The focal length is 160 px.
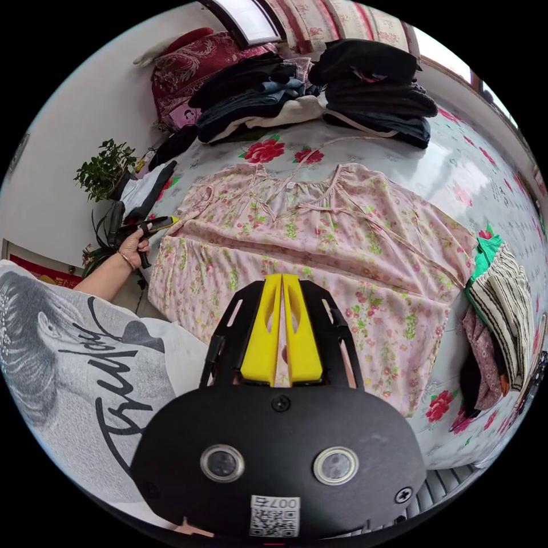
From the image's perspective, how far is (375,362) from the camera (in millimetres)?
227

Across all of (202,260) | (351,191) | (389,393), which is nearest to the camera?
(389,393)

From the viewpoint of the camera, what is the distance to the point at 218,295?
338 mm

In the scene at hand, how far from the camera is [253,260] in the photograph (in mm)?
319

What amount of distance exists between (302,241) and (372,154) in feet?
1.147

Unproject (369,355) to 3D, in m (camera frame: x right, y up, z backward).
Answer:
(0.166, -0.132, -0.233)

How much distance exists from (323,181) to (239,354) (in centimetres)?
39.7

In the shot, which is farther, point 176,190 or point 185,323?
point 176,190

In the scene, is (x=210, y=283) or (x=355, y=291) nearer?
(x=355, y=291)

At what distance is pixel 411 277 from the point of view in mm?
230

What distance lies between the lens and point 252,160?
42.3 centimetres

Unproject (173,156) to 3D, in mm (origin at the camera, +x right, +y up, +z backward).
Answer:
(-562, 683, -623)

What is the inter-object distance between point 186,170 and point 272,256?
0.597 m

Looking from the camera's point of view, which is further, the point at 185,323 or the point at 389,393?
the point at 185,323

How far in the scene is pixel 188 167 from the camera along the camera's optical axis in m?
0.534

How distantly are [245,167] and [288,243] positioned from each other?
0.300 meters

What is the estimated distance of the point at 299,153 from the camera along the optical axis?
14.82 inches

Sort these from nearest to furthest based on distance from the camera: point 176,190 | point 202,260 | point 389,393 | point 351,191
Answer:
point 389,393 → point 351,191 → point 202,260 → point 176,190

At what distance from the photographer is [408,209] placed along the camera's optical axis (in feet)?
0.849

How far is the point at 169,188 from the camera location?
0.538m

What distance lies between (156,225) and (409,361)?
0.671 metres

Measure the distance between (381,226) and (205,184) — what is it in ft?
1.721

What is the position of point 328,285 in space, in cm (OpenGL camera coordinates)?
(9.4, -0.9, -27.0)
